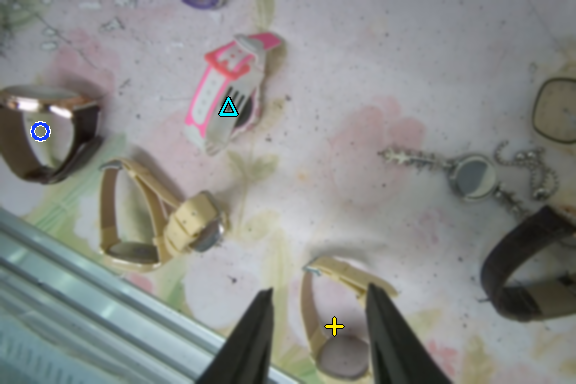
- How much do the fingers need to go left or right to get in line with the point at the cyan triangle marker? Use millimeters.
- Left: 58 mm
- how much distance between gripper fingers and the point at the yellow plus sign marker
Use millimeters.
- 95 mm
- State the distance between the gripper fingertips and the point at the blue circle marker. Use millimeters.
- 254 mm
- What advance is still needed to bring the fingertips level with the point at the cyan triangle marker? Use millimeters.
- 88 mm
